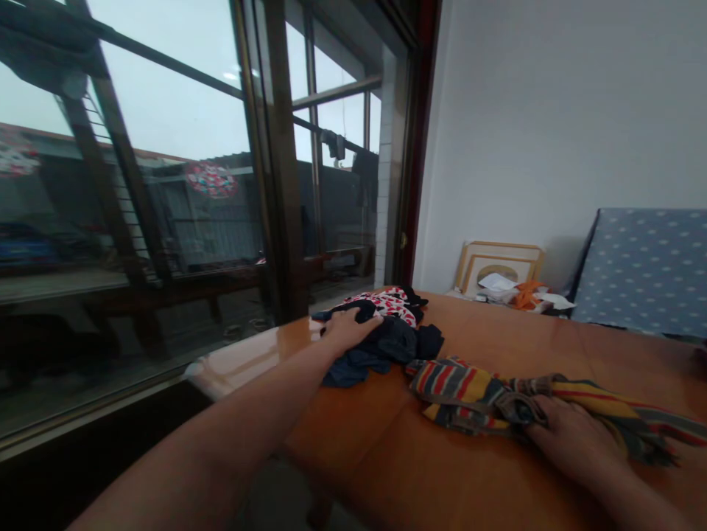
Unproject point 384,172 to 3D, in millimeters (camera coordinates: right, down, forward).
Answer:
(203, -775, 1494)

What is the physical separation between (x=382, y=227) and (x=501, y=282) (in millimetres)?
934

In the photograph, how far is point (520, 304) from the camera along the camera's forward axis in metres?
1.12

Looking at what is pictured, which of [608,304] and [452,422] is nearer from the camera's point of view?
[452,422]

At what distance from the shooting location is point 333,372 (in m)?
0.45

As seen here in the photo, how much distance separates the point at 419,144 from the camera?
1.33 meters

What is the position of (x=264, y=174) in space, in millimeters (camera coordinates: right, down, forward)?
(-274, -385, 834)

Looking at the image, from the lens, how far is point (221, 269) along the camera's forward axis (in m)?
1.33

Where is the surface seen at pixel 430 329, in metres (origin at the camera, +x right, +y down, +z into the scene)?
(0.212, 0.236, 0.614)

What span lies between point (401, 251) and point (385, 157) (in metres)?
0.78

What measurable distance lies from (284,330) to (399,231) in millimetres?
1064

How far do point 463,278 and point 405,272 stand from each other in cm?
42.8

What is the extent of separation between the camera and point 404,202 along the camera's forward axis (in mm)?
1428

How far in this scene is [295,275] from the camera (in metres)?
0.92

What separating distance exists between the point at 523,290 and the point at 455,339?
0.94 metres

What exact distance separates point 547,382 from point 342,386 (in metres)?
0.36

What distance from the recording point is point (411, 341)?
508 mm

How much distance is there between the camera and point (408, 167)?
4.462ft

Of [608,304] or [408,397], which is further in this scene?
[608,304]

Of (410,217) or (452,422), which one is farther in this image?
(410,217)

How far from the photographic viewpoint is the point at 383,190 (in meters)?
1.54
